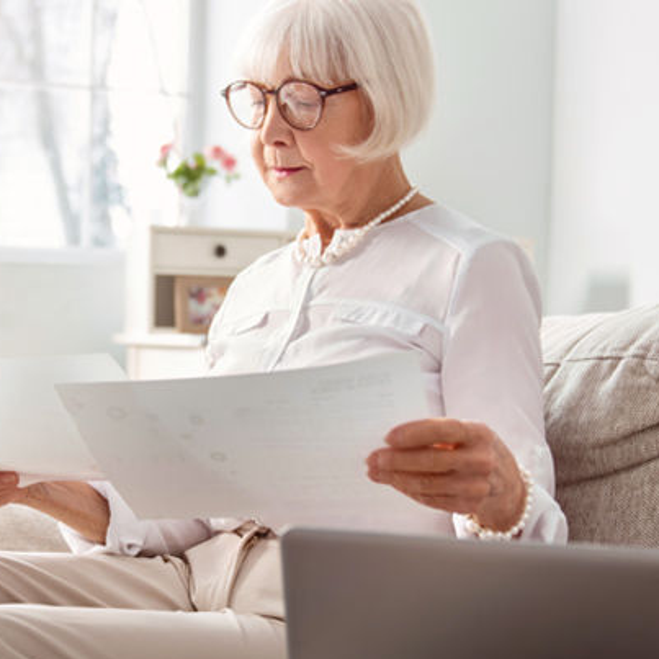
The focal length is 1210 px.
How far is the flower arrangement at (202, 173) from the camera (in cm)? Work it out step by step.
Edge pixels: (156, 163), (237, 166)
Real size ≈ 23.8 cm
Apparent size = √((237 − 156)² + (166 − 163)²) = 81 px
Depth = focal length × real size / apparent size = 1210 × 23.8 / 81 = 355.5 cm
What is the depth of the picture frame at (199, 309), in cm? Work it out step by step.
Edge pixels: (201, 276), (201, 334)
Real size ≈ 16.1 cm
Apparent size = 334 − 276 = 58 px
Depth = focal length × real size / apparent size = 1210 × 16.1 / 58 = 335.9 cm
